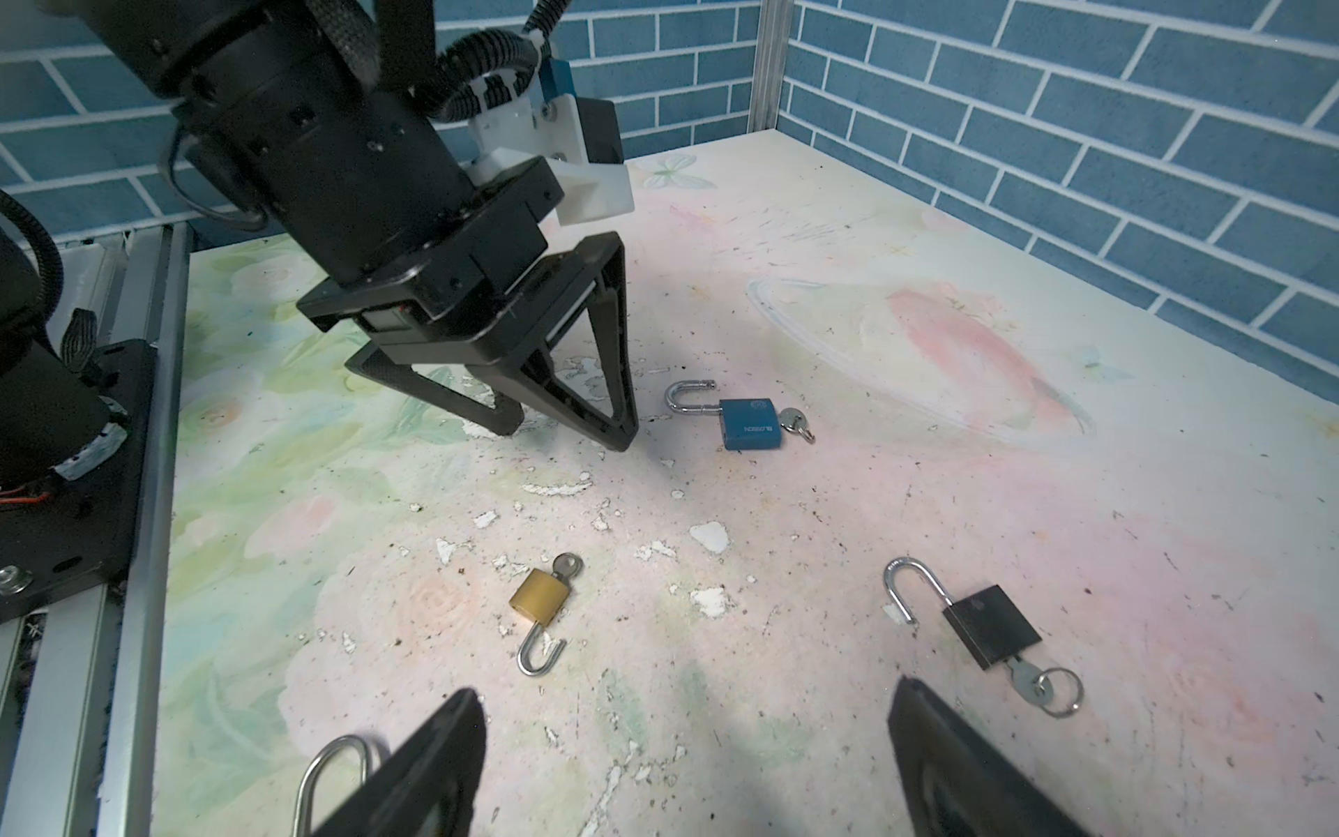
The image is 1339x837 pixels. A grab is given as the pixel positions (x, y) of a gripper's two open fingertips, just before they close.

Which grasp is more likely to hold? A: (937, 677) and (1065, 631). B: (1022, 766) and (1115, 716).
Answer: A

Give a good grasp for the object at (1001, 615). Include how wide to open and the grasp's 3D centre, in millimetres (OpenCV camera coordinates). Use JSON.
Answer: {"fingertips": [[956, 669], [1043, 628]], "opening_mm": 54, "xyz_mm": [153, 94, 226]}

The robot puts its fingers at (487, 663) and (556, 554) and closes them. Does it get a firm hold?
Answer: Yes

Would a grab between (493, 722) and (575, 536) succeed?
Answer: Yes

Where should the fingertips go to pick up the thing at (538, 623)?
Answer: [[497, 594], [569, 635]]

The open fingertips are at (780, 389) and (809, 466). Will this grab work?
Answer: No

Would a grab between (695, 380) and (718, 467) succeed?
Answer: No

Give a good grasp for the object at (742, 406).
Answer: [[704, 428], [789, 428]]

